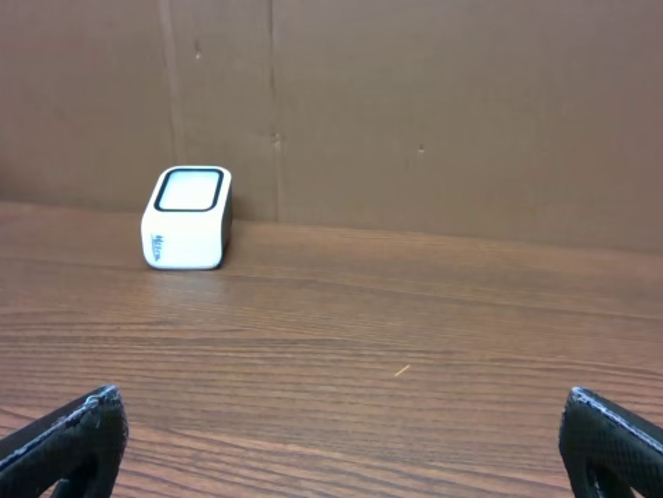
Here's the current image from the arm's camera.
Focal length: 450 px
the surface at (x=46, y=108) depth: 0.655 m.
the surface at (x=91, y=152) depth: 0.673 m.
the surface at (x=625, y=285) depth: 0.509 m.
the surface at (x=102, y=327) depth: 0.426 m.
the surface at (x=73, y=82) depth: 0.631 m.
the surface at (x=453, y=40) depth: 0.528 m.
